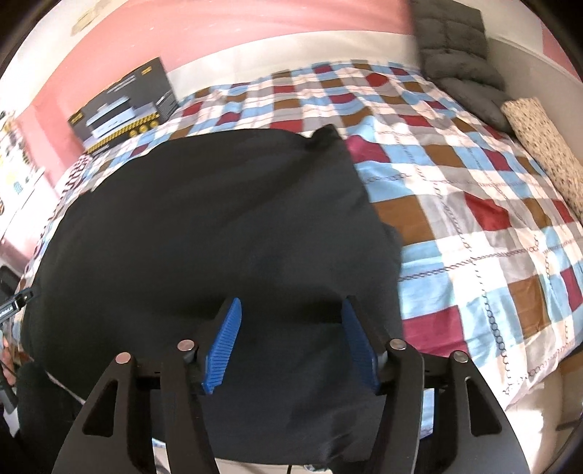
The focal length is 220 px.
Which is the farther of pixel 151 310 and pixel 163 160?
pixel 163 160

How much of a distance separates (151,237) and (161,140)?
0.537m

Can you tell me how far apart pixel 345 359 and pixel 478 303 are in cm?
16.1

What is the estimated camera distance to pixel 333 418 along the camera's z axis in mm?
96

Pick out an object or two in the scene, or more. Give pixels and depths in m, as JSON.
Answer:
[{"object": "black garment", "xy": [204, 226], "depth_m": 0.149}]

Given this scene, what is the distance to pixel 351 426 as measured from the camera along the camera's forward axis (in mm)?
95

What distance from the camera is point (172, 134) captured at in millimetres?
525

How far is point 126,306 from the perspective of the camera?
123 mm

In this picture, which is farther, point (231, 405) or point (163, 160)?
point (163, 160)

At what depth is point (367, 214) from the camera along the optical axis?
0.157 m

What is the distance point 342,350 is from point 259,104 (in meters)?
0.615

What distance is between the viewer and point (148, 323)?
0.389 ft

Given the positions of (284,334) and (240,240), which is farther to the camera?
(240,240)

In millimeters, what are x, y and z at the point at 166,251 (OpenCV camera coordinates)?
(-88, 4, 142)

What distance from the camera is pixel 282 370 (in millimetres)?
107

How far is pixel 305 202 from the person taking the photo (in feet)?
0.513

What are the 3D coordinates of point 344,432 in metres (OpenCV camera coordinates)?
(0.031, 0.108, 0.094)

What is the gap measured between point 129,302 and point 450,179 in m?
0.403
